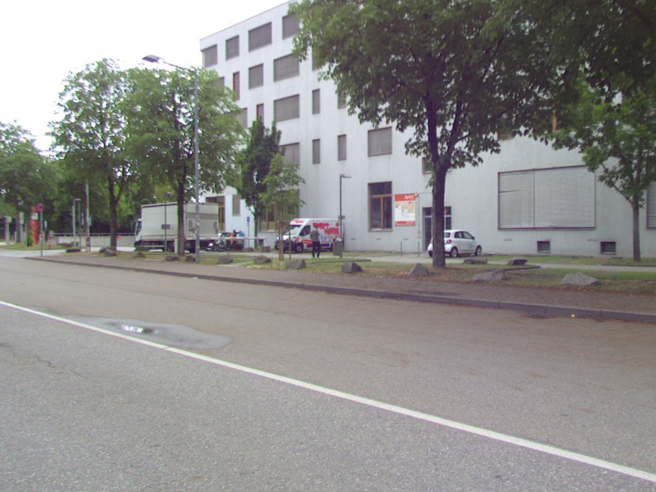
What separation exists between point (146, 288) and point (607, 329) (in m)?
12.4

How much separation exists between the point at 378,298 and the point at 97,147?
1126 inches

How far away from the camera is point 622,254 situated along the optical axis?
86.6ft

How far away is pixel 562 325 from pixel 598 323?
644 millimetres

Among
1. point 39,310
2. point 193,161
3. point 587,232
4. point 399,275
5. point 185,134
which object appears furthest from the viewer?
point 185,134

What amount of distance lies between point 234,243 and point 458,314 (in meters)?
32.7

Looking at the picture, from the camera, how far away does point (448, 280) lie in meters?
14.3

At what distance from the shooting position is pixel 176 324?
9314 millimetres

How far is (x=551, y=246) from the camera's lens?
29127 millimetres

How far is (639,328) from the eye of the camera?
772 centimetres

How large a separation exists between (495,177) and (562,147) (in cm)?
688

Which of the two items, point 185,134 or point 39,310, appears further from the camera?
point 185,134

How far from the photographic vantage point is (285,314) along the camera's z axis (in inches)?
404

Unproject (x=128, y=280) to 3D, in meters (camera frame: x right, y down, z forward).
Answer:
(-6.54, 1.10, 18.54)

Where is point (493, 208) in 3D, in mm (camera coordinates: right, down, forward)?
(10123, -2241, 31687)

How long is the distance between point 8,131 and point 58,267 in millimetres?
31939

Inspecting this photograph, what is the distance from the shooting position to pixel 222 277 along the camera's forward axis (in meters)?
17.9

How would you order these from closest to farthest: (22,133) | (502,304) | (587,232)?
(502,304)
(587,232)
(22,133)

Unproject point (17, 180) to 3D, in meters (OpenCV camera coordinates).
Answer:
(-23.73, -4.95, 43.81)

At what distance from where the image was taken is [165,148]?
26.8 m

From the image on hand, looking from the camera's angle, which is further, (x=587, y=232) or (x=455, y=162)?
(x=587, y=232)

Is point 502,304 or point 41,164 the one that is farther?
point 41,164

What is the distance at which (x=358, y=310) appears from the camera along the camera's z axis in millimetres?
10401
